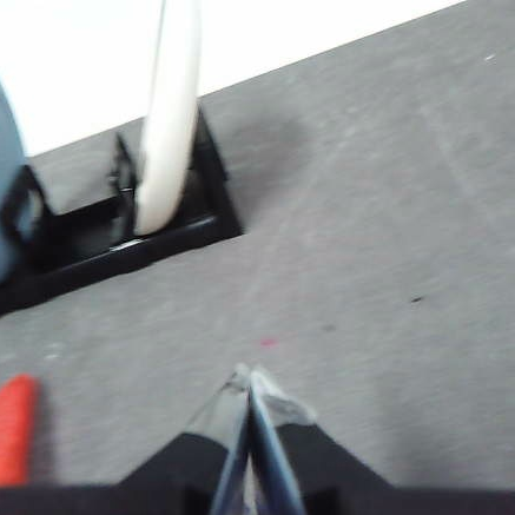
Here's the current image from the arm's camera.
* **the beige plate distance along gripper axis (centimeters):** 24.1
